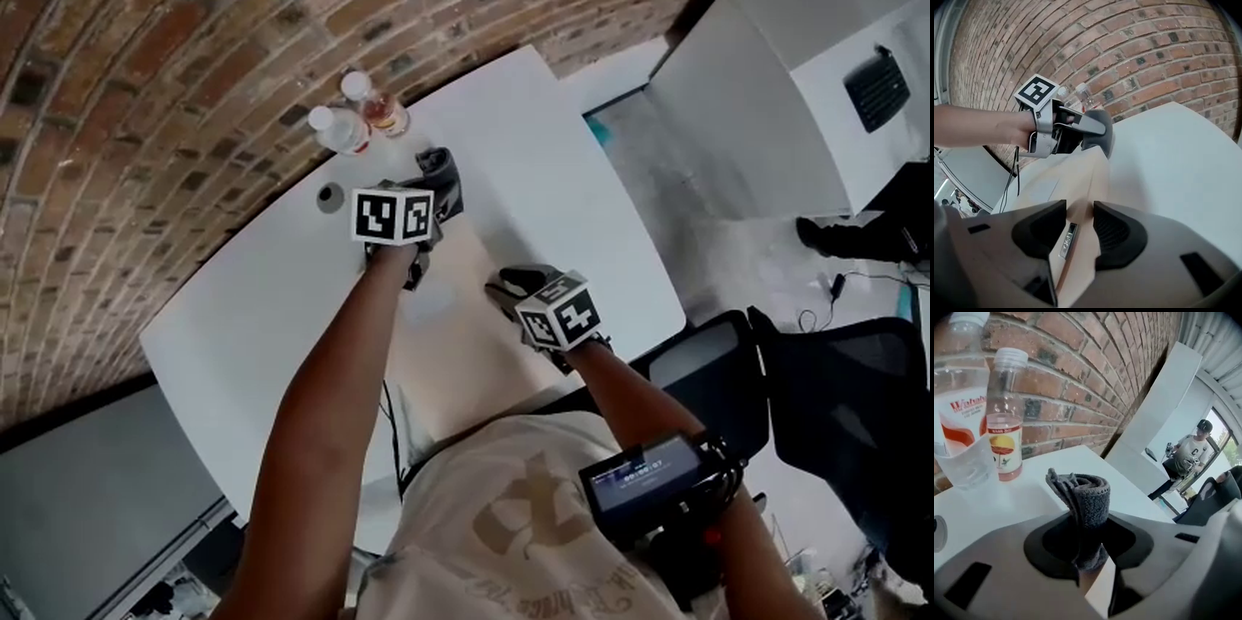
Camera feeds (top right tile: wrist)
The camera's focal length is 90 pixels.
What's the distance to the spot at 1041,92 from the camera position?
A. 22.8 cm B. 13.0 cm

B

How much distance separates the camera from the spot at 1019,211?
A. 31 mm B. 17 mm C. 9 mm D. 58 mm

D

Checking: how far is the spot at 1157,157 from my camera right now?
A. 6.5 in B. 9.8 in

A

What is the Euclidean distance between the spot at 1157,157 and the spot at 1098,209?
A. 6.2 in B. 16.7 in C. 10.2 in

A

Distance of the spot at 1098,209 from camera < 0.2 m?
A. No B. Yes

B

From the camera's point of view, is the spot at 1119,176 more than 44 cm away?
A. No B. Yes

A

